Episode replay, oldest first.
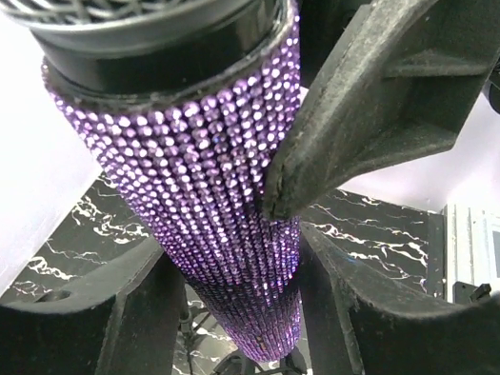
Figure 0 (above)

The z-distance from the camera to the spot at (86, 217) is 29.5 inches.
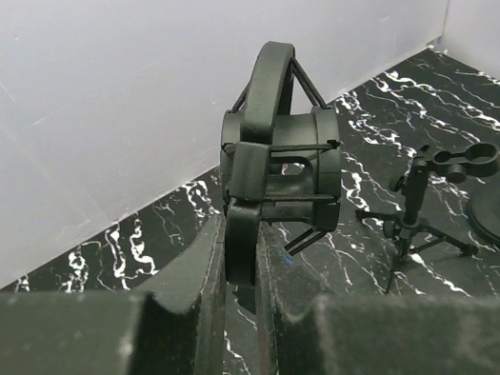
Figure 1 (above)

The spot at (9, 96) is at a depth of 18.4 inches.
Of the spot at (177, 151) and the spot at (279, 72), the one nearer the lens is the spot at (279, 72).
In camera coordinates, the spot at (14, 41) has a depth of 17.1 inches.
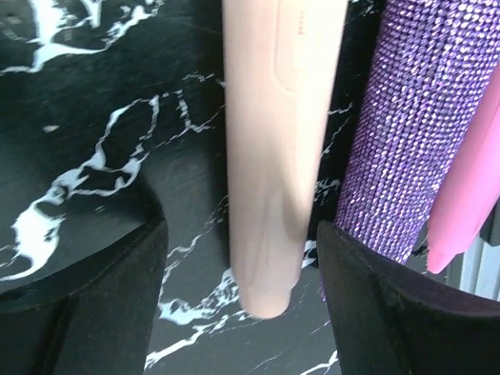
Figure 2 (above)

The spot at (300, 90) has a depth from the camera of 4.1 inches.
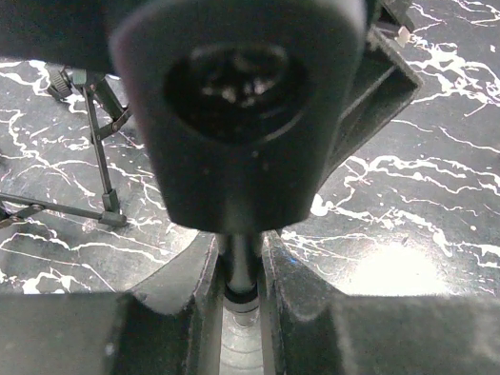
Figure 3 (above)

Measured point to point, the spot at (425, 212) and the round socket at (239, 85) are 11.9 inches apart.
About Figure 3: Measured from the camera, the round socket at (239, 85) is 2.1 inches away.
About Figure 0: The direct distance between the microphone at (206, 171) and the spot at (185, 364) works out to 23.4 inches.
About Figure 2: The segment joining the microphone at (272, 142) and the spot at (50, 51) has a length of 2.8 inches.
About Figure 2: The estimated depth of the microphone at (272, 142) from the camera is 4.5 inches.
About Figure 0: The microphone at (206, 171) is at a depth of 2.5 inches.
